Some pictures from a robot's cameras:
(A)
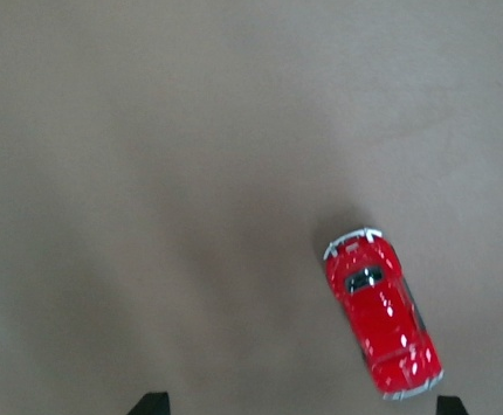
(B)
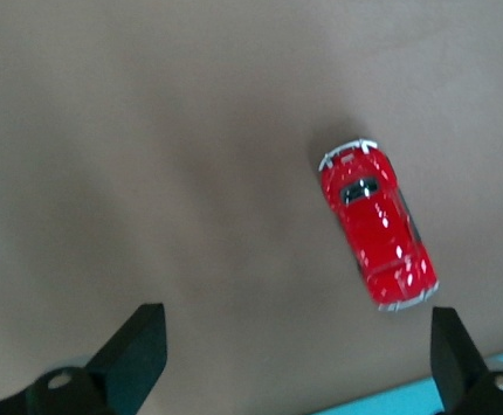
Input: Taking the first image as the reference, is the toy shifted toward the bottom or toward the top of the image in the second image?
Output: toward the top
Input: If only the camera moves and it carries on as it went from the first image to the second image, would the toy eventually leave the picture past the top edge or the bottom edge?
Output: the top edge
